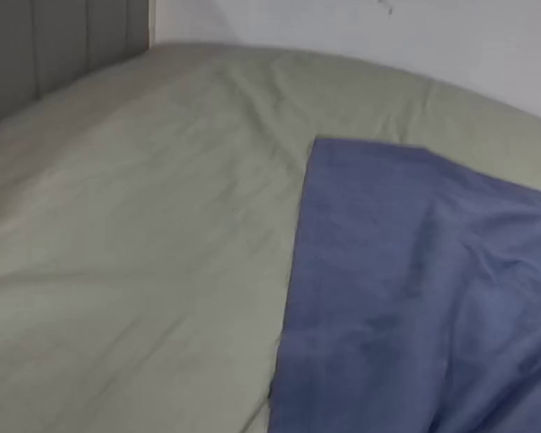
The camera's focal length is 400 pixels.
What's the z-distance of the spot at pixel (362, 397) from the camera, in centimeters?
around 17.8 cm
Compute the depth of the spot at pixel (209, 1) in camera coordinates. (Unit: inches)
around 38.3 in
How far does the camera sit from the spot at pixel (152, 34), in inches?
around 39.8 in
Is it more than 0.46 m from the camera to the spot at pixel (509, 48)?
yes
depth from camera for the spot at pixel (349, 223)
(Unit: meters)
around 0.309 m
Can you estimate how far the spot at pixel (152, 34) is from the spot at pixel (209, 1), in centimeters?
around 17.0 cm
